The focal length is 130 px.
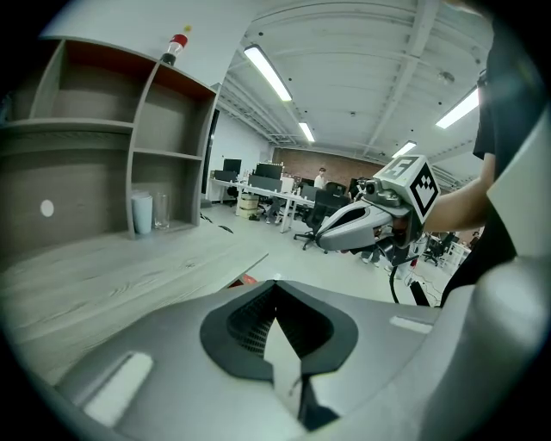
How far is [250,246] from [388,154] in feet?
16.989

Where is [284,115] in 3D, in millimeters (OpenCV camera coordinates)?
(272, -2916, 3094)

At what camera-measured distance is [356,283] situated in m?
1.404

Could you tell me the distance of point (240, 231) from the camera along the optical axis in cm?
228.9

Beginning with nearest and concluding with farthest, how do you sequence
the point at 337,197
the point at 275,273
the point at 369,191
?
the point at 369,191
the point at 275,273
the point at 337,197

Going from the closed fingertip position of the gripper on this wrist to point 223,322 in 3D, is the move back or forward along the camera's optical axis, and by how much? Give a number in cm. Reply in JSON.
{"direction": "back", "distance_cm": 6.2}

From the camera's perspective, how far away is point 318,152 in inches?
180.40

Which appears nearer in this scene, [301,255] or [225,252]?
[225,252]

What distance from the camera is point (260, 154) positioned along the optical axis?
4.719 meters

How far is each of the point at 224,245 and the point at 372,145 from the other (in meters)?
4.658

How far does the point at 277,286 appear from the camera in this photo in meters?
0.099

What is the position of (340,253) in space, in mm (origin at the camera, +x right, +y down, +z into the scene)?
(1190, 630, 2170)

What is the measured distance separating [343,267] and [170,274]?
205.5cm

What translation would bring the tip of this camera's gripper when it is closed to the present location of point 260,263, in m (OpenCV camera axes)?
(-0.182, 0.490, 1.402)

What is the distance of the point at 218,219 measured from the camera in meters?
2.599

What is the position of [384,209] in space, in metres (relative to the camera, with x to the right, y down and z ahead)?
(0.147, -0.013, 0.144)

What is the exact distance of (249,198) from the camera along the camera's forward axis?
2977mm

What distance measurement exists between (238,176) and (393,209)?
128.83 inches

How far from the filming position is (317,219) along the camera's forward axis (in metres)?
1.981

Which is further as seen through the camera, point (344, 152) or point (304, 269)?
point (344, 152)

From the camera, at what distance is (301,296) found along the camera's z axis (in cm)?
7.7

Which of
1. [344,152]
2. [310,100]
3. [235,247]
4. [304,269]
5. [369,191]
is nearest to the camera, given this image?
[369,191]

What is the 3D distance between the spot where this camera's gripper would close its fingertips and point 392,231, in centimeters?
16.7

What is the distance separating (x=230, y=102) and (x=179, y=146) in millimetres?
3724

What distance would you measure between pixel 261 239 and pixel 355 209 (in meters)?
2.003

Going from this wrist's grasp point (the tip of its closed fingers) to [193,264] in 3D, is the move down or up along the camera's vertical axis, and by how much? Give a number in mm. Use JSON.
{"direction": "down", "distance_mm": 65}
